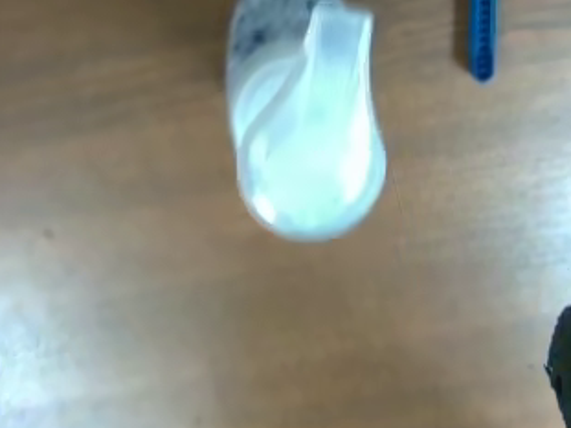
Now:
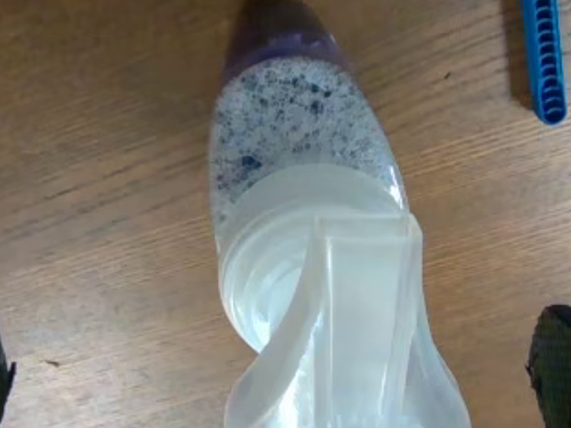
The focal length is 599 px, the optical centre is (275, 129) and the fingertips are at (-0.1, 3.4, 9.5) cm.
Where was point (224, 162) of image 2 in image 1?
[241, 34]
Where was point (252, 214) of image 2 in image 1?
[263, 62]
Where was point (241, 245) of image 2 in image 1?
[247, 82]
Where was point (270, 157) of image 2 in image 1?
[275, 32]
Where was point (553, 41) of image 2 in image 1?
[489, 15]
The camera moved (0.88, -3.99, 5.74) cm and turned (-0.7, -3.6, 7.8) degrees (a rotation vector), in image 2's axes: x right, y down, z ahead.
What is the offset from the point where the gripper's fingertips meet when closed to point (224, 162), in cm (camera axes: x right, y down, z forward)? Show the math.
In image 1: (241, 34)
Lens distortion: small
Corrected for the turn = (241, 34) rotated by (0.7, 3.6, -7.8) degrees = (265, 30)
Disparity in y = 30 - 162 = -132 px
Pixels from centre = 30 - 129 = -99 px
Depth = (focal length * move down - pixels from centre * move ahead) / disparity = (599 * (-3.99) - (-99) * 5.74) / (-132) = (-2390.01 - (-568.26)) / (-132) = -1821.75 / (-132) = 13.8 cm
Right of the camera = (x - centre x) * depth / focal length = (224 - 275) * 13.8 / 599 = -1.2 cm
Down from the camera = (y - centre y) * depth / focal length = (162 - 129) * 13.8 / 599 = 0.8 cm
From the fingertips = (right, down, depth) - fingertips = (-1.2, 0.8, 13.8) - (-0.1, 3.4, 9.5) = (-1.1, -2.6, 4.3) cm
Would closing now pinch that exact spot? no
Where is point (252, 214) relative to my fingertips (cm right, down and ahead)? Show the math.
In image 1: (263, 62)
Lens distortion: small
Corrected for the turn = (263, 62) rotated by (0.7, 3.6, -7.8) degrees = (291, 54)
Disparity in y = 54 - 214 = -160 px
Pixels from centre = 54 - 129 = -75 px
Depth = (focal length * move down - pixels from centre * move ahead) / disparity = (599 * (-3.99) - (-75) * 5.74) / (-160) = (-2390.01 - (-430.5)) / (-160) = -1959.51 / (-160) = 12.2 cm
Right of the camera = (x - centre x) * depth / focal length = (252 - 275) * 12.2 / 599 = -0.5 cm
Down from the camera = (y - centre y) * depth / focal length = (214 - 129) * 12.2 / 599 = 1.7 cm
From the fingertips = (right, down, depth) - fingertips = (-0.5, 1.7, 12.2) - (-0.1, 3.4, 9.5) = (-0.4, -1.7, 2.7) cm
Would closing now pinch that exact spot? no
